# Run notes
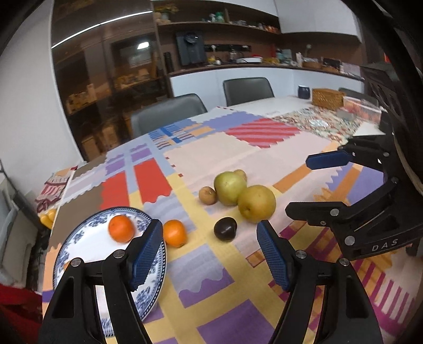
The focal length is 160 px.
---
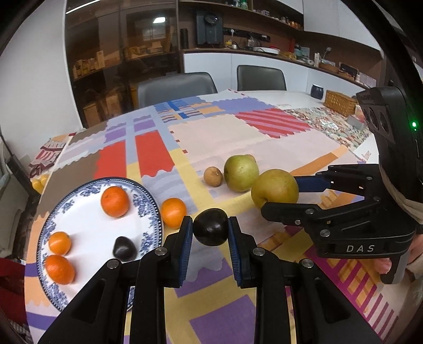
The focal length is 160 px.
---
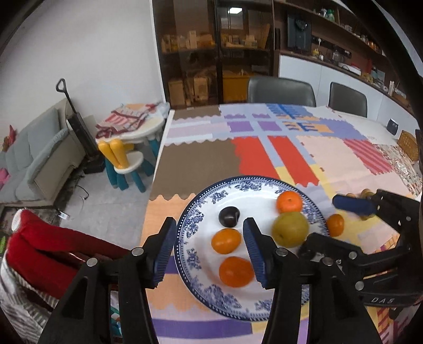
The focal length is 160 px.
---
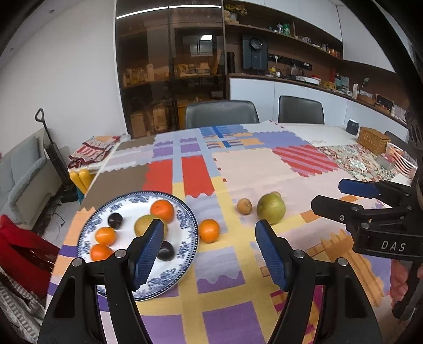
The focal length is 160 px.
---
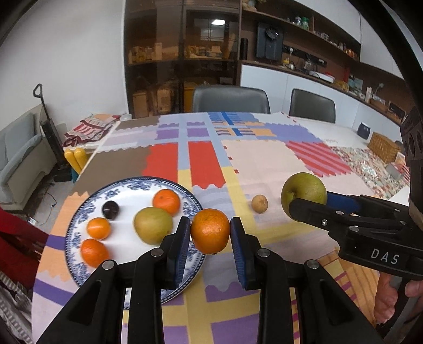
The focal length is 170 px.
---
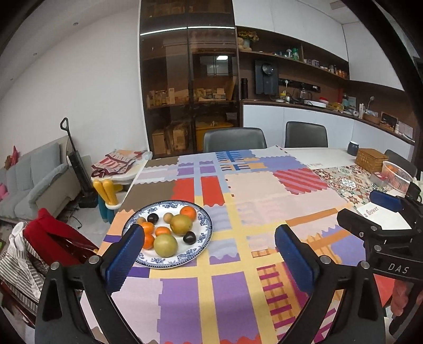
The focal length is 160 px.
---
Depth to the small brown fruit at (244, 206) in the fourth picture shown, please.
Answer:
10.3 in
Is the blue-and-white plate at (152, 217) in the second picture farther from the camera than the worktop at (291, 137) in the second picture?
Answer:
no
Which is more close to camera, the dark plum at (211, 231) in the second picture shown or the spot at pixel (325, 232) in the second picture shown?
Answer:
the spot at pixel (325, 232) in the second picture shown
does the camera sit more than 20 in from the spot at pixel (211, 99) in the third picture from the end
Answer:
yes
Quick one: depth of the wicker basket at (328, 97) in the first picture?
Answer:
22.8 in
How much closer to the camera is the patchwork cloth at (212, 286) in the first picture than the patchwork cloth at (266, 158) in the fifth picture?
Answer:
9.0 in
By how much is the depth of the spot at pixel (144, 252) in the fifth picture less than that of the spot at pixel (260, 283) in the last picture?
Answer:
2.2 in
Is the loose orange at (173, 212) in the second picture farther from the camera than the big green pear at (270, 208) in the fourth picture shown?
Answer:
no
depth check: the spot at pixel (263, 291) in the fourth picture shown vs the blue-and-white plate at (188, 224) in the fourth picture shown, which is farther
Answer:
the blue-and-white plate at (188, 224) in the fourth picture shown
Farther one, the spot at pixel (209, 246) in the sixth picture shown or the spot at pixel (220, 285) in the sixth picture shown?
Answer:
the spot at pixel (209, 246) in the sixth picture shown
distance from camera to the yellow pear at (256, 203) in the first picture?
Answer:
7.0 in
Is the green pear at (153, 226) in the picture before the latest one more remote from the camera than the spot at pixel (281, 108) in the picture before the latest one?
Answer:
no
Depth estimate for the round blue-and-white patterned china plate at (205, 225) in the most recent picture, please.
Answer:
14.3 in
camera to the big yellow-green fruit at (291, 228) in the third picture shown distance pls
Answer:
6.4 in
